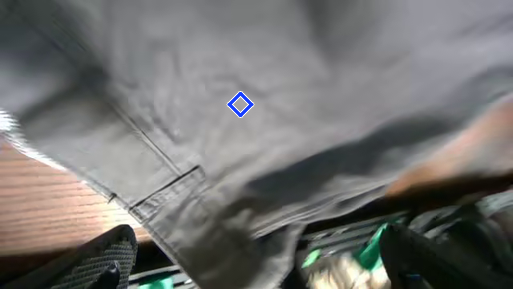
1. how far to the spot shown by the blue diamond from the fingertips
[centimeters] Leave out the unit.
8.3
